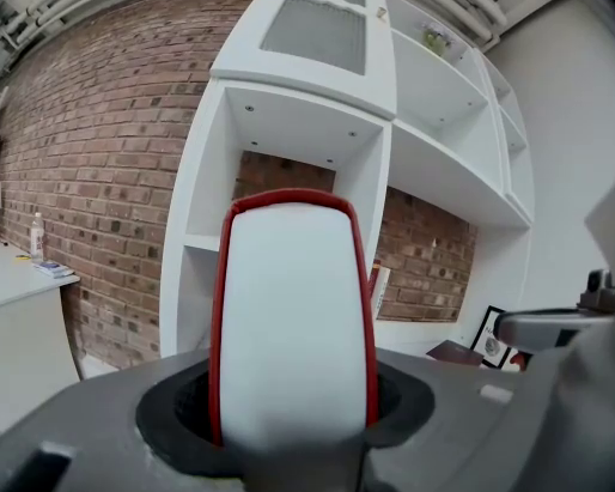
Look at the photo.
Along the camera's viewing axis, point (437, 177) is 40 centimeters out.
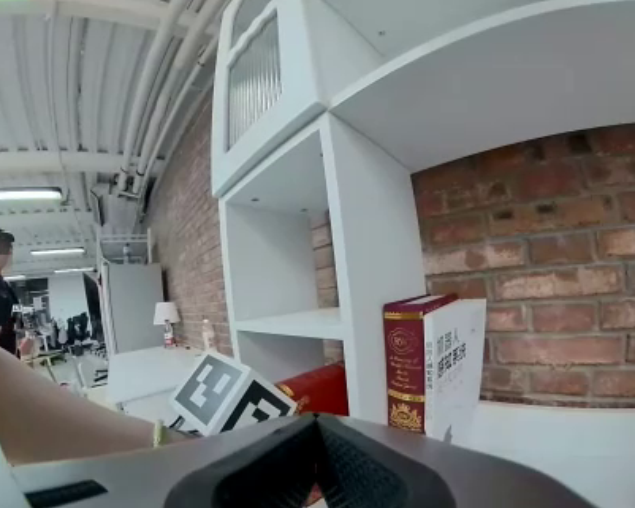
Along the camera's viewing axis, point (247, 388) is 17 centimeters out.
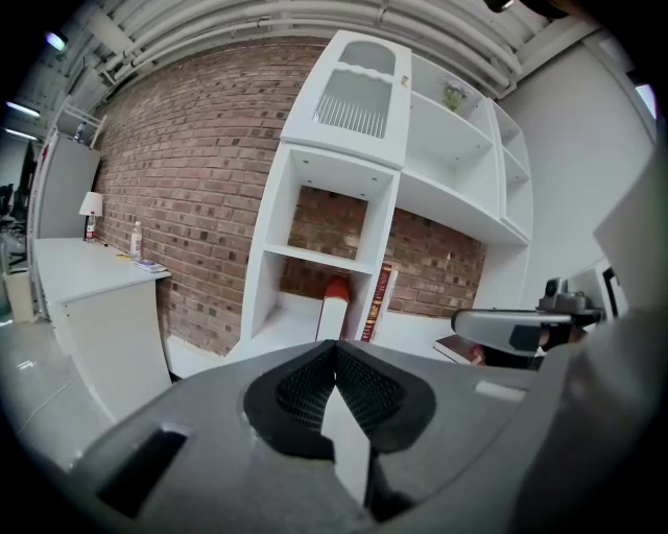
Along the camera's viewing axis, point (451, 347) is 48 centimeters out.
